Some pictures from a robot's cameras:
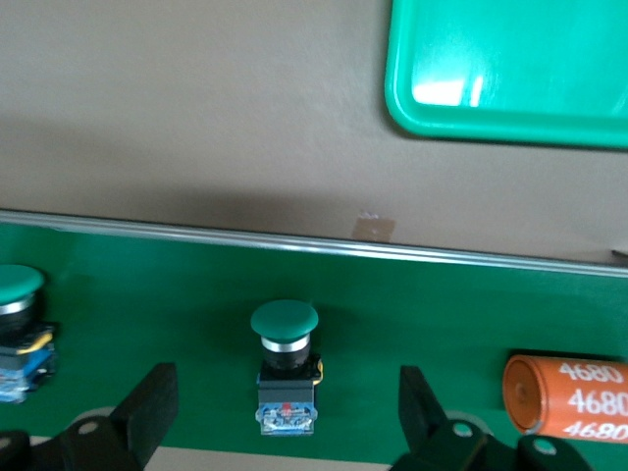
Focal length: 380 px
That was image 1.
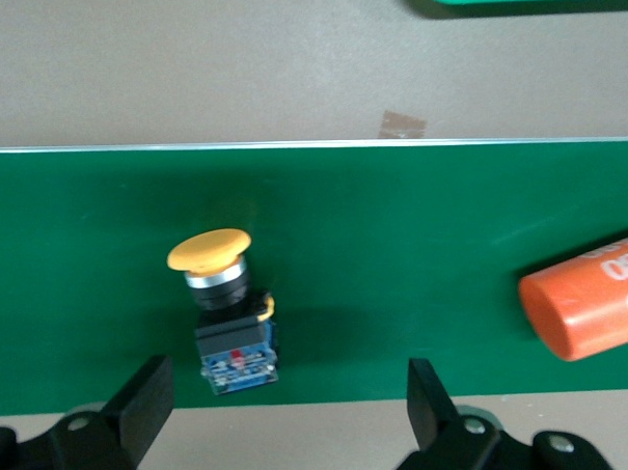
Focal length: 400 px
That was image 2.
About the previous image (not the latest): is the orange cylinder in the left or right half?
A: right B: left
A

